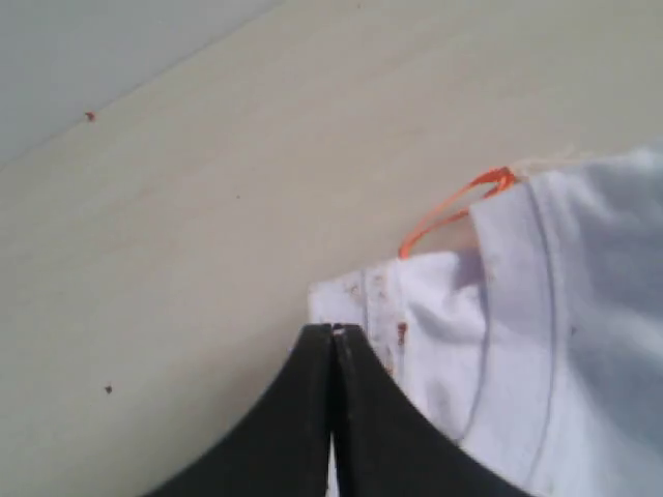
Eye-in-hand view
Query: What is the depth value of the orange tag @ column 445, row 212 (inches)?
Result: Looks like 7.4 in.
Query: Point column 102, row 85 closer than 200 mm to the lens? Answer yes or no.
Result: No.
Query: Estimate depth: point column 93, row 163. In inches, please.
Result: Around 12.2 in.
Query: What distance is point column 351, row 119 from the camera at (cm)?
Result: 23.4 cm, roughly.
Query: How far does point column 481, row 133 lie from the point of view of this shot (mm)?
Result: It's 199 mm away.
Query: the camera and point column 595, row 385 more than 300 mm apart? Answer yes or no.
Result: No.
